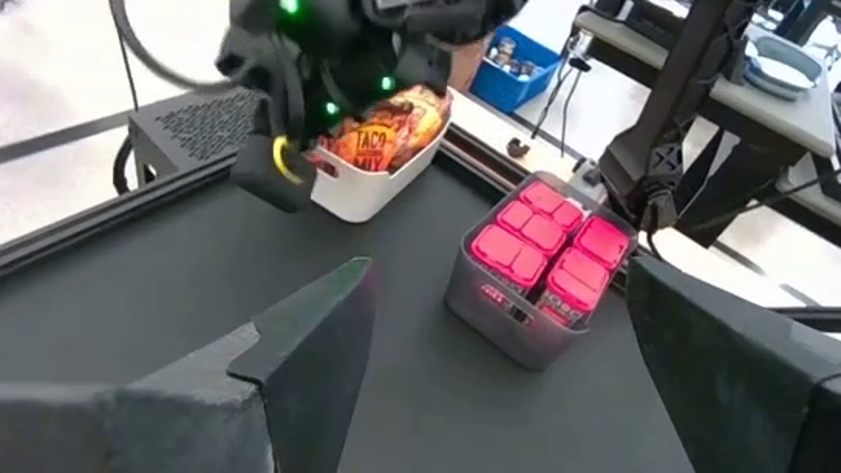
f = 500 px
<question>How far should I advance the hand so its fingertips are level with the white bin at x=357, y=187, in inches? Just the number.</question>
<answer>15.1</answer>
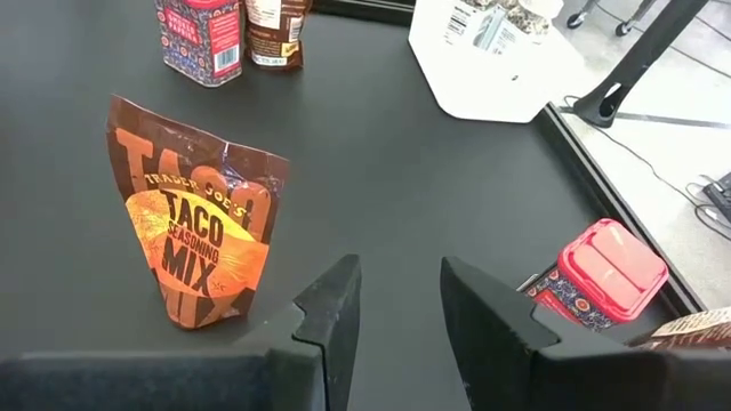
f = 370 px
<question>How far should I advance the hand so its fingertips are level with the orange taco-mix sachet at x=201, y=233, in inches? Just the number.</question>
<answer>2.5</answer>
